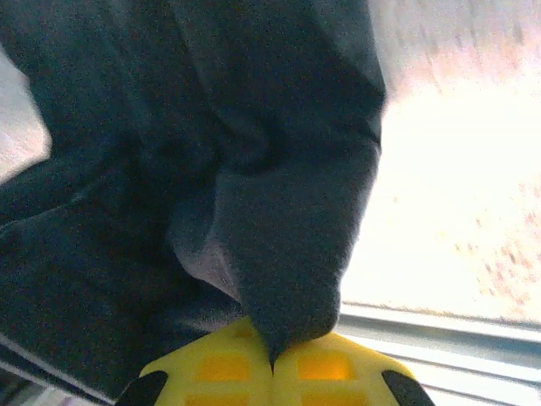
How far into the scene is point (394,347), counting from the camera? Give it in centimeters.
Estimated at 23.5 cm.
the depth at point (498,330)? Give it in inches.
Roughly 7.5 in.
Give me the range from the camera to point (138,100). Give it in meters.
0.190 m from the camera.
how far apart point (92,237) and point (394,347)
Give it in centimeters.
Approximately 20.7 cm.
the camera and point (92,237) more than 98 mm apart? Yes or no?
Yes
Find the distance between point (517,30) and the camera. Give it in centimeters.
It's about 11.4 cm away.
